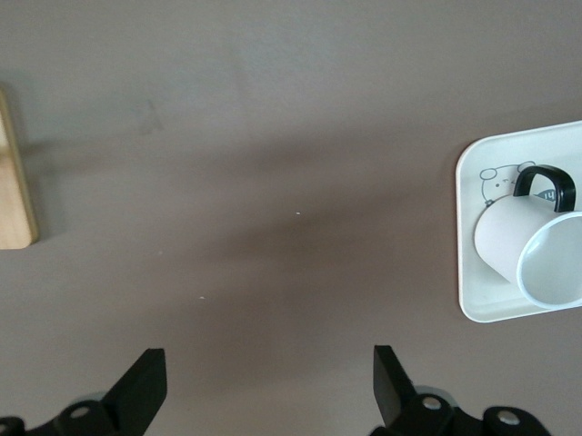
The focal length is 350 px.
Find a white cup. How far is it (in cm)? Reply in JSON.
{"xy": [528, 241], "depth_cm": 30.4}
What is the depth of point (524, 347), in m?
0.444
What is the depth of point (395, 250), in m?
0.392
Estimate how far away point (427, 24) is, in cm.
32.3
